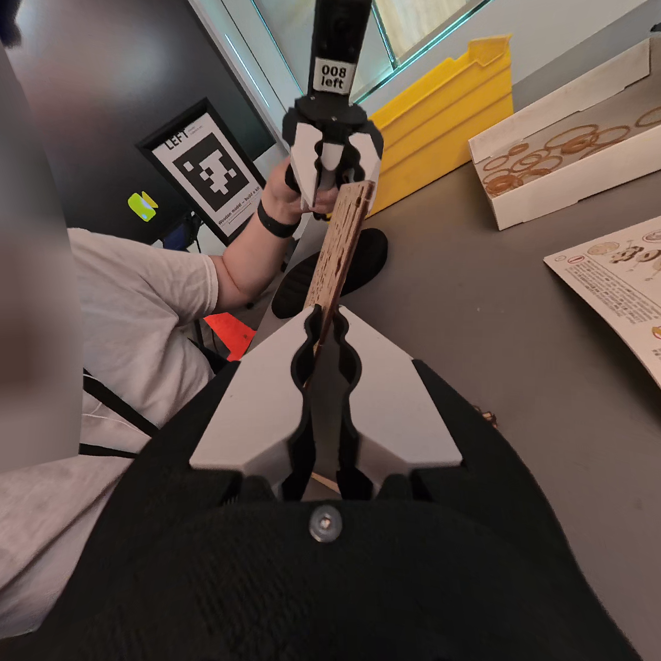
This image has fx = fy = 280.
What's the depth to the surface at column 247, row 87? Roughly 2042 mm.
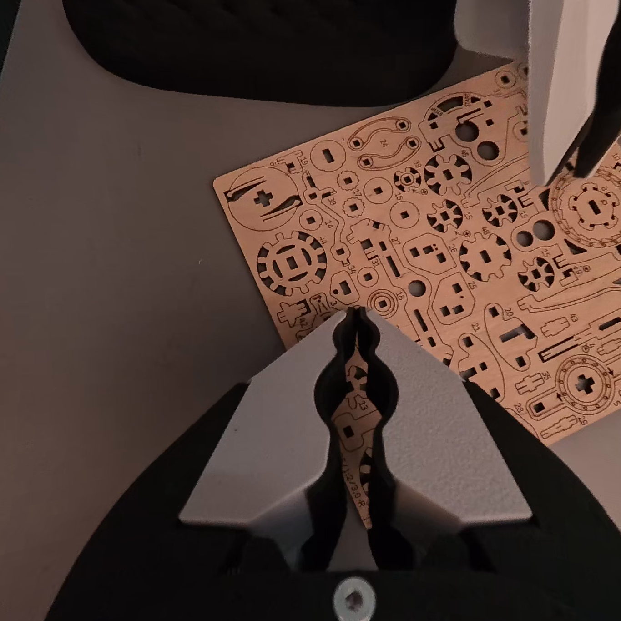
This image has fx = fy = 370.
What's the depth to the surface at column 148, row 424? Roughly 154 mm.
